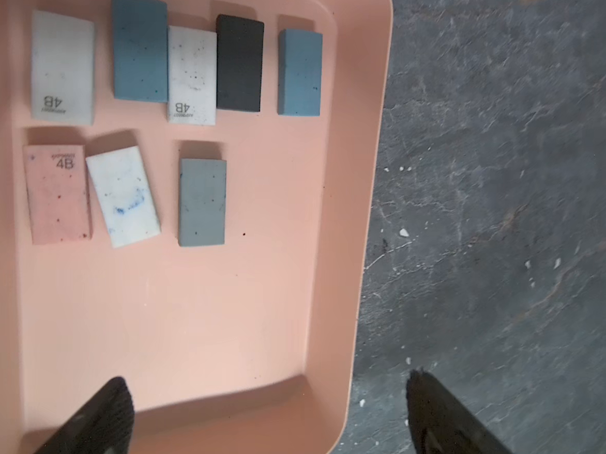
Input: Determine which of the small white eraser at 118,173 and the blue eraser at 138,14 is closer to the gripper's fingertips and name it.
Output: the small white eraser
Input: Can you tell me which way the gripper should slide sideways to avoid the shallow salmon-pink plastic storage box at 225,326?
Output: right
Input: In the frame, which way do you look from the small white eraser at 118,173 to find the shallow salmon-pink plastic storage box at 225,326: down or up?
Output: down
